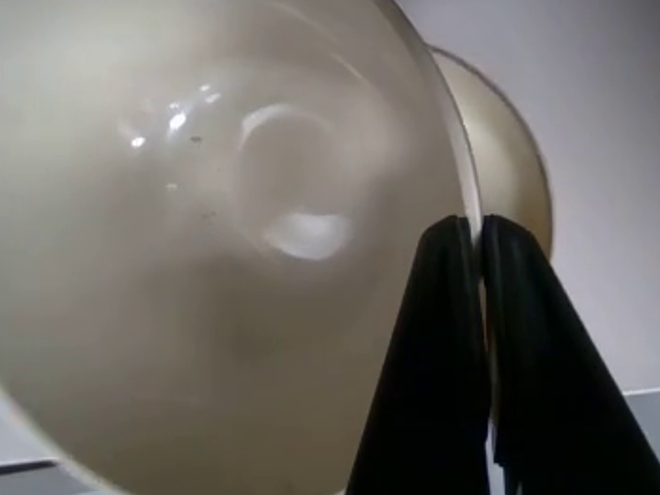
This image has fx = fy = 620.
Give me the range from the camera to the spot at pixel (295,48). Approximately 184 mm.
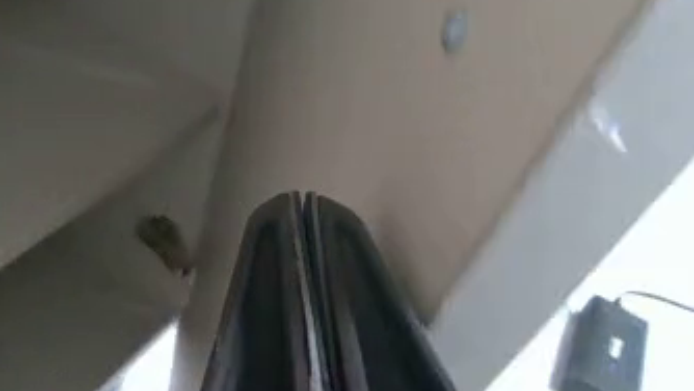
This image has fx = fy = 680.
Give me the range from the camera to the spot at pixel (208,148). Approximately 535 mm.
